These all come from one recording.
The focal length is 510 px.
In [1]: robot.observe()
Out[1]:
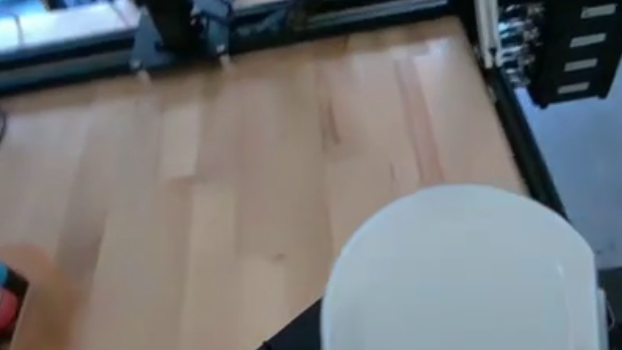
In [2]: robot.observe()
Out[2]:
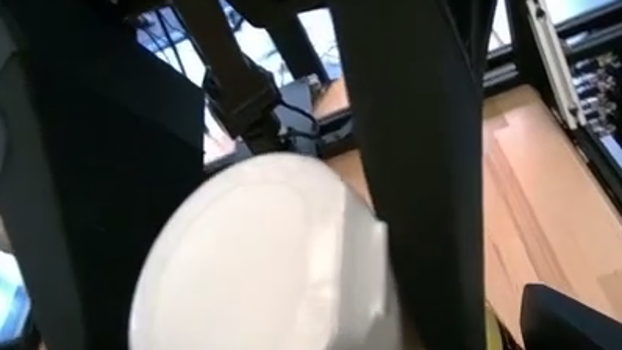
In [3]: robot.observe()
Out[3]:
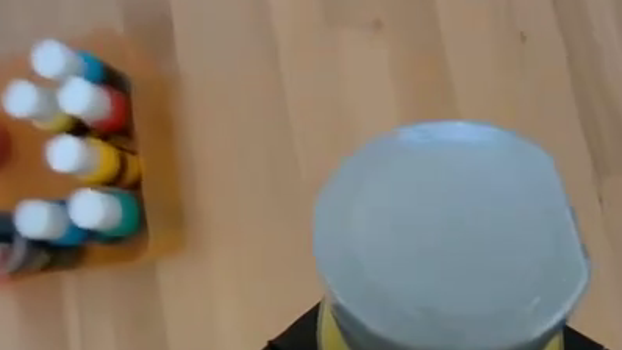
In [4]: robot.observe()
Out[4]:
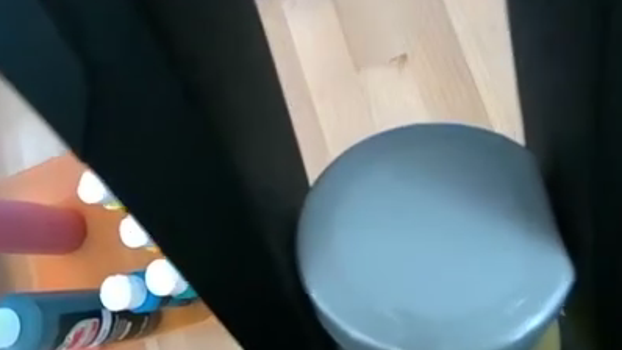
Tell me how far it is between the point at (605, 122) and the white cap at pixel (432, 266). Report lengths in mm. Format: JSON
{"result_mm": 20}
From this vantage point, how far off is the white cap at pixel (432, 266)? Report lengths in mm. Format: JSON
{"result_mm": 48}
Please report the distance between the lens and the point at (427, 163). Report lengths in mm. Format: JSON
{"result_mm": 51}
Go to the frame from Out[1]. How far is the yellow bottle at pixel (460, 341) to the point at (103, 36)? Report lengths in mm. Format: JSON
{"result_mm": 780}
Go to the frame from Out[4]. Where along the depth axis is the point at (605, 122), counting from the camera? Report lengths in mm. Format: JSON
{"result_mm": 37}
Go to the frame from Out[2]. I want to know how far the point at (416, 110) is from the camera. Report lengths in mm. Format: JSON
{"result_mm": 61}
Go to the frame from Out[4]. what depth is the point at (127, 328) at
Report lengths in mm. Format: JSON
{"result_mm": 451}
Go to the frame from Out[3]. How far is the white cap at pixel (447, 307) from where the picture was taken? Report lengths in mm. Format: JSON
{"result_mm": 47}
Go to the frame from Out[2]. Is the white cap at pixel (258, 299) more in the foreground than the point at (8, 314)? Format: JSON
{"result": true}
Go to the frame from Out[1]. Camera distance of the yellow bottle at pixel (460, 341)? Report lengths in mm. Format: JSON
{"result_mm": 44}
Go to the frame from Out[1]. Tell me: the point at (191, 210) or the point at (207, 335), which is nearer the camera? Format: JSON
{"result": "point at (207, 335)"}
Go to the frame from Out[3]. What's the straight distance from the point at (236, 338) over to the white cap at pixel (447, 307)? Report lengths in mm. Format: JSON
{"result_mm": 411}
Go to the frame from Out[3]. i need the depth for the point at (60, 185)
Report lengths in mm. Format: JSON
{"result_mm": 494}
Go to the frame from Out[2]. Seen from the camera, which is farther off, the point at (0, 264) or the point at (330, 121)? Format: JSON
{"result": "point at (0, 264)"}
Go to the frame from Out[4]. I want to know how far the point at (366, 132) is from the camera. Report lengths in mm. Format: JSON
{"result_mm": 455}
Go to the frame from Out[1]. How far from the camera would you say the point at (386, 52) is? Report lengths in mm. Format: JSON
{"result_mm": 636}
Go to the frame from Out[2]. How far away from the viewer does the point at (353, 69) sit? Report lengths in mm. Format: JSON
{"result_mm": 63}
